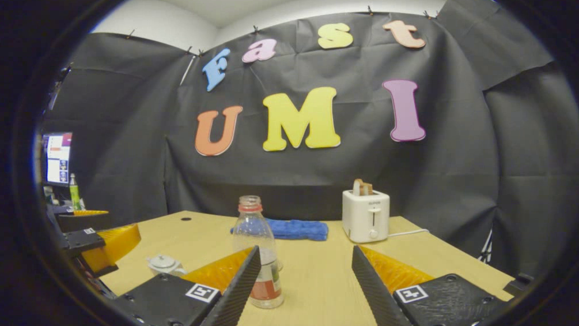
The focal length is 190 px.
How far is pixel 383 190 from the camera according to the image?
2.161ft

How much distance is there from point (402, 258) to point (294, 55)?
1.138 meters

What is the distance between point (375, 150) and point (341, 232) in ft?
1.236

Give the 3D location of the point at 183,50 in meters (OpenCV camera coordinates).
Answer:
(-1.057, -1.208, 1.216)

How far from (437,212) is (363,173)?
37.9 cm

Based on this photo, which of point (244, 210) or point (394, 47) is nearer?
point (244, 210)

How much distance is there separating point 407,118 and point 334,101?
32.3 centimetres

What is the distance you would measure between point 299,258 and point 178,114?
4.363 ft

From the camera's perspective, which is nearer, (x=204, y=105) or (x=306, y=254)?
(x=306, y=254)

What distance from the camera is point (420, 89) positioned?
595mm

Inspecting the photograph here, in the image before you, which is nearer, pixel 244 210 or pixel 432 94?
pixel 244 210

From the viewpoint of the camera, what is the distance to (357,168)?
68.8 centimetres

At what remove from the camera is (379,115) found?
66.2 cm

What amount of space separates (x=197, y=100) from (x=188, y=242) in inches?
40.68

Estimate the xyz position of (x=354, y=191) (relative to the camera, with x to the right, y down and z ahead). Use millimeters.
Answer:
(224, 111, 601)

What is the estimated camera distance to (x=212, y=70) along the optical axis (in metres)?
1.130

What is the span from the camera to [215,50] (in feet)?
3.885

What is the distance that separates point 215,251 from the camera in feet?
1.485

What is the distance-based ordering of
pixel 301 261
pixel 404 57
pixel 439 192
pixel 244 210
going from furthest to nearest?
pixel 404 57, pixel 439 192, pixel 301 261, pixel 244 210

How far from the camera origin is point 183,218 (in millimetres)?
783

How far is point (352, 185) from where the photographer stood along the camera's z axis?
0.697 metres

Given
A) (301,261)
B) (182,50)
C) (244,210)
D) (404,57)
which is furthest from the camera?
(182,50)

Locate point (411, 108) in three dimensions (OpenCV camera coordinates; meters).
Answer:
(0.495, -0.263, 0.607)
